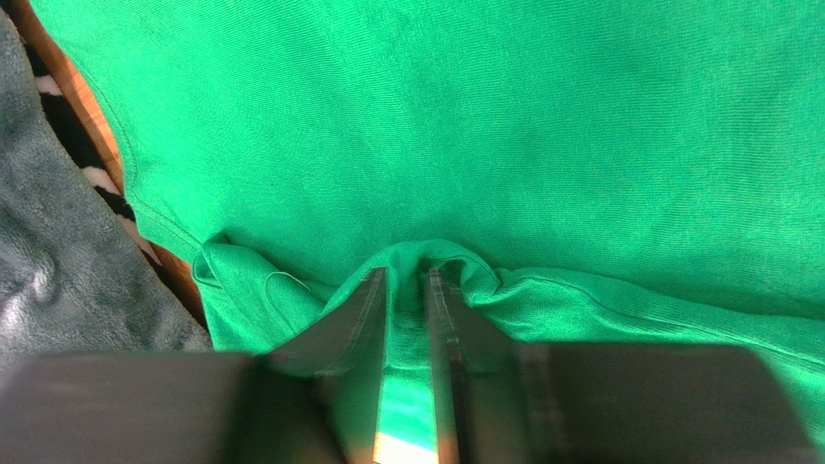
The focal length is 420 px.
State the distance between the gripper fingertips and the green cloth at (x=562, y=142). In inches, please. Tell me briefly. Answer: Distance from the fingertips to the green cloth: 2.7 inches.
